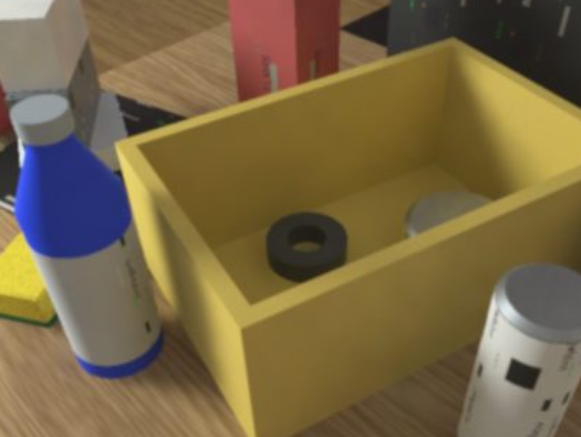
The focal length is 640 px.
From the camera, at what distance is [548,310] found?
0.30m

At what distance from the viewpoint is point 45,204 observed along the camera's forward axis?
354mm

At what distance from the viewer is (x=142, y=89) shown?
2.506 ft

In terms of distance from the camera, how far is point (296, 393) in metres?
0.38

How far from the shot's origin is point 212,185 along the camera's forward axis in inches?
19.84

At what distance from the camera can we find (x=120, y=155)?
451 millimetres

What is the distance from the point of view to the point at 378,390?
426 mm

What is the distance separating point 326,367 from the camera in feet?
1.24

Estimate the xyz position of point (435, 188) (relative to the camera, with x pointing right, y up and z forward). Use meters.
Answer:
(0.133, 0.027, 0.594)

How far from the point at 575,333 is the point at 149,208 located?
268 millimetres

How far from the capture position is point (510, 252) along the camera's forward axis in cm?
41.0

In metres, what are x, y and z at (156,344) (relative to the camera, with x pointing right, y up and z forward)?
(-0.096, -0.090, 0.452)

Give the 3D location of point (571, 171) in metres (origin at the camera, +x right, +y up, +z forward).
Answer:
(0.178, 0.029, 0.410)
